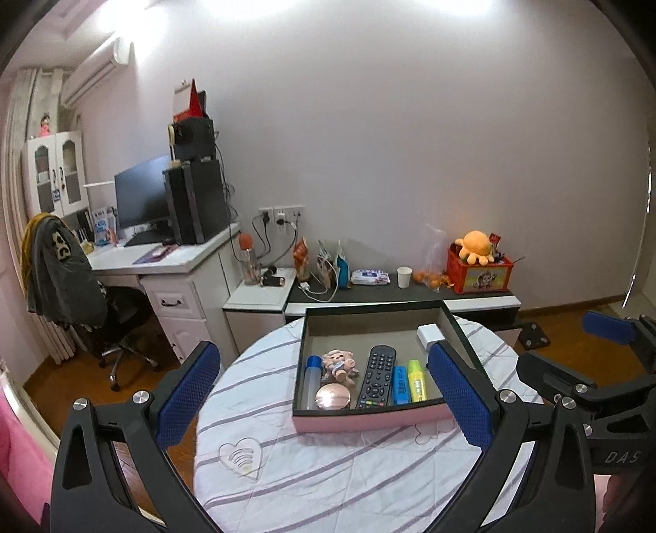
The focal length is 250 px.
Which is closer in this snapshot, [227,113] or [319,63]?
[319,63]

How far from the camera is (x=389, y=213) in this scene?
4.059 feet

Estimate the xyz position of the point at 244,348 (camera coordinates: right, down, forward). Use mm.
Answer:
(-406, 409, 1232)

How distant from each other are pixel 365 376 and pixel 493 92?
1.503 m

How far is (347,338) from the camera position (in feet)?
1.572

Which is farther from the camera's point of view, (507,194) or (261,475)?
(507,194)

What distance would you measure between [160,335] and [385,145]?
1.903 m

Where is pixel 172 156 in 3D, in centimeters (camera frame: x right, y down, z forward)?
(-68.5, -52.2, 92.5)

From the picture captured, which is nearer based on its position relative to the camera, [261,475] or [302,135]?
[261,475]

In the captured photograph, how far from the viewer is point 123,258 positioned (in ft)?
3.342

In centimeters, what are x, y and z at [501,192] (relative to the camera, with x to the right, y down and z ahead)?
(99.4, -42.9, 109.6)

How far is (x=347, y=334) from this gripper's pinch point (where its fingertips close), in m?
0.375

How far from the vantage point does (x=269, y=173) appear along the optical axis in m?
1.226

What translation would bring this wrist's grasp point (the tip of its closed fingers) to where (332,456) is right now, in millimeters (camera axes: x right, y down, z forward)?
(14, 209, 134)

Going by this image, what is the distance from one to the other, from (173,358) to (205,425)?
134.4 centimetres

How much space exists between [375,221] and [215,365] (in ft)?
4.073

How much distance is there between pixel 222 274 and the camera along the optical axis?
1144 mm

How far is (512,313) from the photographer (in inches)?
39.89

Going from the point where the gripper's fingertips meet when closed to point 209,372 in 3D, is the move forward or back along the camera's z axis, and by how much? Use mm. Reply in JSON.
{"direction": "back", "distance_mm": 37}

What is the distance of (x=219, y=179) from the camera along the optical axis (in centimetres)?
115.2

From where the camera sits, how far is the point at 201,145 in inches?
38.37

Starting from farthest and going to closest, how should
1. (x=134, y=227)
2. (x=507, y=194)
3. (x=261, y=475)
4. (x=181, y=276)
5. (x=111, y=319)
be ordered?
(x=134, y=227) → (x=507, y=194) → (x=111, y=319) → (x=181, y=276) → (x=261, y=475)

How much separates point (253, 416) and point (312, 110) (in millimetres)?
1249

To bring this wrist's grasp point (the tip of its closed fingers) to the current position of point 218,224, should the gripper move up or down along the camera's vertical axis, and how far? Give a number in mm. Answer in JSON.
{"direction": "up", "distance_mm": 262}

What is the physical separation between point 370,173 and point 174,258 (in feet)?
3.207

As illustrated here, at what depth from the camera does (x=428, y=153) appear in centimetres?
108.5

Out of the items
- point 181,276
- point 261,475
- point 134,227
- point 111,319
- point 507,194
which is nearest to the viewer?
point 261,475
